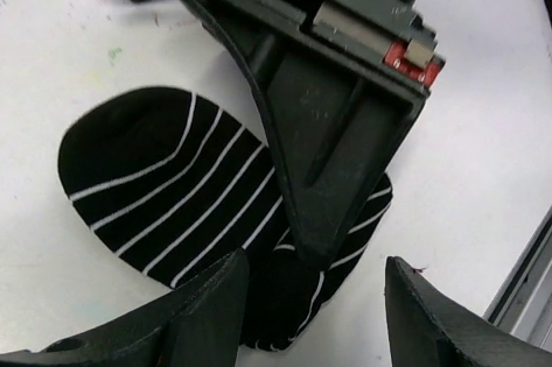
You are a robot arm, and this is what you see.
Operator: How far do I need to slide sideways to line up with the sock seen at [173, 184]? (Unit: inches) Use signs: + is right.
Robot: -2.4
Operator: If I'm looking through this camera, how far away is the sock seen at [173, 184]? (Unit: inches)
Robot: 7.5
